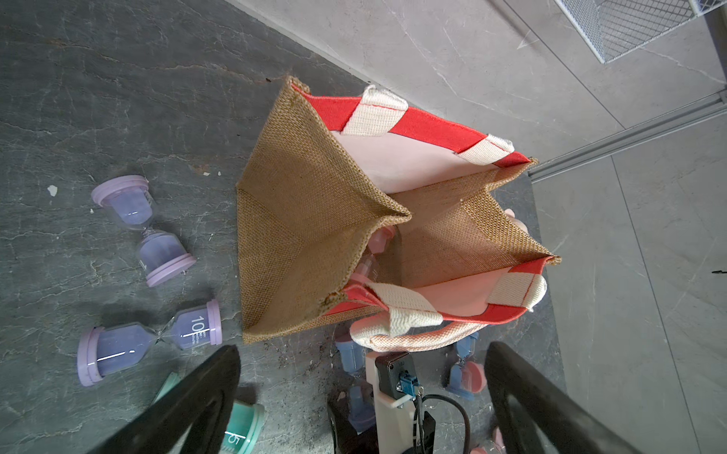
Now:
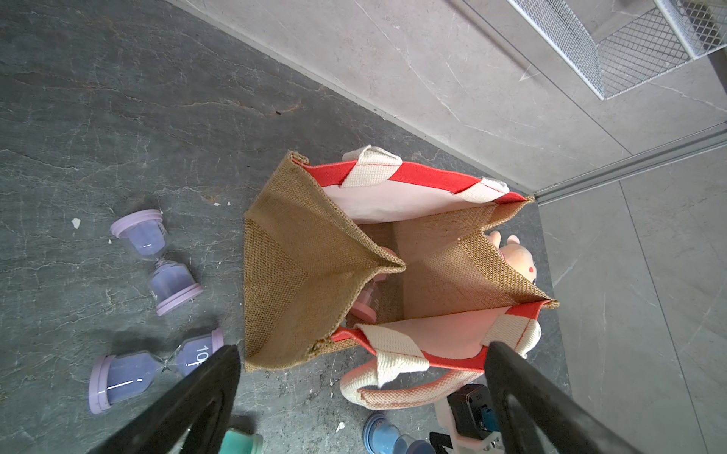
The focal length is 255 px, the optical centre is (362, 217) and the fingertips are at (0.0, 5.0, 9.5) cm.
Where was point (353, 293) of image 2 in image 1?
[361, 244]
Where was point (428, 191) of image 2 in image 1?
[431, 151]
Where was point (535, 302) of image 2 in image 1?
[538, 259]
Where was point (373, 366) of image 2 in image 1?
[385, 320]
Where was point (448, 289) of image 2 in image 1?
[449, 255]
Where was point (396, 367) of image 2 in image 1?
[410, 323]
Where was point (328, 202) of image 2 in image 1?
[330, 142]
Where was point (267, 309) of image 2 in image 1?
[263, 280]
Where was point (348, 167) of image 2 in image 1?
[351, 105]
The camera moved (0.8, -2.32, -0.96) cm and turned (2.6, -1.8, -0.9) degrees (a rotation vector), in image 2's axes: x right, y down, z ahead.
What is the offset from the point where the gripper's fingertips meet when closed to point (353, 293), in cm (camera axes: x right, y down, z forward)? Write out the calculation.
In image 1: (361, 244)
Lens distortion: small, but non-square pixels can throw off triangulation
Depth by eye ≈ 17.2 cm
Right of the camera ≈ -0.6 cm
Down from the camera ≈ 4.8 cm
Offset = (right, down, depth) - fingertips = (-0.6, 4.8, 17.2) - (0.0, 5.0, 9.5) = (-0.6, -0.2, 7.7) cm
Between the fingers? no
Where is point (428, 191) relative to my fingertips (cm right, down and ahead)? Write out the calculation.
In image 1: (431, 151)
Lens distortion: small
Corrected for the turn = (431, 151) rotated by (-2.6, 1.8, 0.9) degrees = (440, 164)
Parallax in y = 164 - 191 = -27 px
Pixels from centre = 164 - 217 = -53 px
Depth = (focal length * move down - pixels from centre * move ahead) / parallax = (255 * (-2.32) - (-53) * (-0.96)) / (-27) = (-591.6 - 50.88) / (-27) = -642.48 / (-27) = 23.8 cm
Right of the camera = (x - centre x) * depth / focal length = (428 - 362) * 23.8 / 255 = 6.2 cm
Down from the camera = (y - centre y) * depth / focal length = (191 - 217) * 23.8 / 255 = -2.4 cm
Offset = (right, down, depth) - fingertips = (6.2, -2.4, 23.8) - (0.0, 5.0, 9.5) = (6.2, -7.4, 14.3) cm
Between the fingers? no
